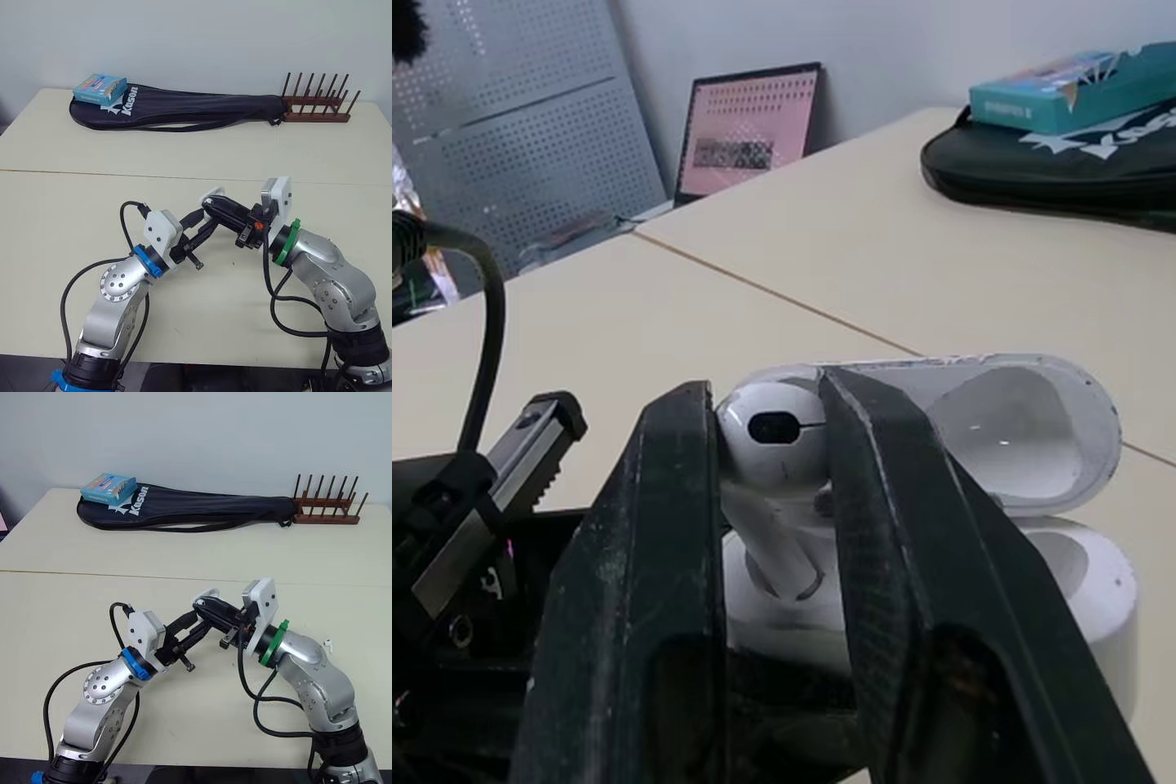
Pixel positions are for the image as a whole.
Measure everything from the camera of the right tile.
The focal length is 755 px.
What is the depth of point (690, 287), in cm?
59.0
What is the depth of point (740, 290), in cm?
56.0
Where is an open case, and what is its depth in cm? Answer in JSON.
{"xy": [1061, 527], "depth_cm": 9.5}
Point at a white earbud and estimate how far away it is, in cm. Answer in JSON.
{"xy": [765, 428], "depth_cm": 9.3}
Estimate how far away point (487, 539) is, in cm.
14.0
